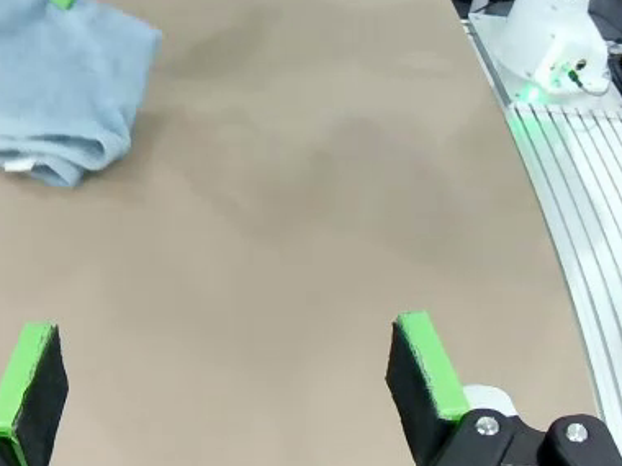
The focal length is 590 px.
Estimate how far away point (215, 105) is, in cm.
58.4
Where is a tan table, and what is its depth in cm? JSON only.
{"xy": [308, 179], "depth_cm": 52.0}
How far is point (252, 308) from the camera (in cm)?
43.2
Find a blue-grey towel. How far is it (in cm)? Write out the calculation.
Location: (48, 80)
Edge pixels: (14, 172), (78, 1)
Span in pixels = sqrt((78 - 14)^2 + (172 - 1)^2) = 183 px
Real span ≈ 16.8 cm
Distance = focal length * real span / span in pixels = 590 * 16.8 / 183 = 54.2 cm
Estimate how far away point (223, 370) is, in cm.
39.8
